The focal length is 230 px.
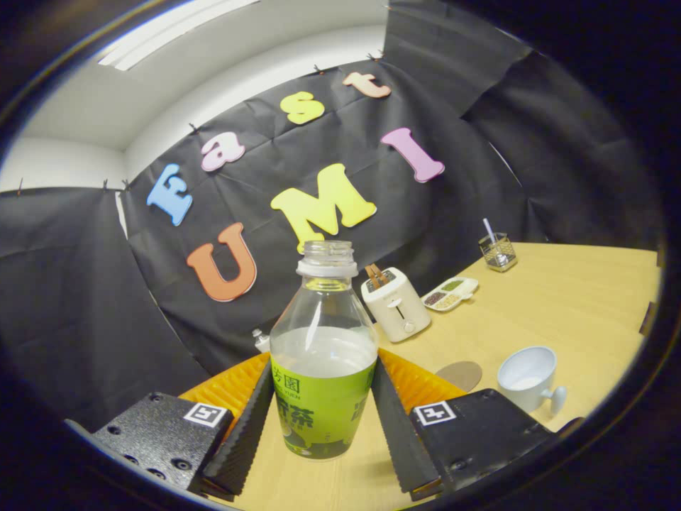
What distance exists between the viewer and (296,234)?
2.879 feet

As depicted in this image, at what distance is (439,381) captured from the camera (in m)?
0.092

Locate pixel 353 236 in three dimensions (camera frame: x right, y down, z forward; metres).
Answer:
(0.050, -0.081, 0.860)

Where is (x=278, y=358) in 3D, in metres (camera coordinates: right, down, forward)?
(-0.031, 0.060, 0.103)

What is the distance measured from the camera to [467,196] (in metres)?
0.837

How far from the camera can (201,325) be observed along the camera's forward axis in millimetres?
813

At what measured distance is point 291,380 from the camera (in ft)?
0.319

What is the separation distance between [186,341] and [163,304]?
226 mm

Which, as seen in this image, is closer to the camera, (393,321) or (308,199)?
(393,321)

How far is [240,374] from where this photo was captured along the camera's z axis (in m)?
0.099

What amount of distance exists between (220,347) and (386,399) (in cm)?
99.9

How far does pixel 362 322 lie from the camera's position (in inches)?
4.55

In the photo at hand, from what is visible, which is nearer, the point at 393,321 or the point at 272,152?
the point at 393,321

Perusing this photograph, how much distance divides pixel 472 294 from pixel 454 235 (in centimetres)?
36.0

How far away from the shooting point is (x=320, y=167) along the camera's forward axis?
35.00 inches

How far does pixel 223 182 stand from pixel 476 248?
1.150 m

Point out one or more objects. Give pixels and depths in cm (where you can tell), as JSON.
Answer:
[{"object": "clear glass", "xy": [497, 252]}, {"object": "white cup", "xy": [528, 377]}, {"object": "cream toaster", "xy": [396, 305], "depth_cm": 53.2}, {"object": "small white divided dish", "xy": [450, 294], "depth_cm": 64.1}, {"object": "wooden tabletop", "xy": [574, 305]}, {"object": "round brown coaster", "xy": [460, 375], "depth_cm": 30.6}]

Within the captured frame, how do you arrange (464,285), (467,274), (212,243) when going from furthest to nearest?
1. (212,243)
2. (467,274)
3. (464,285)
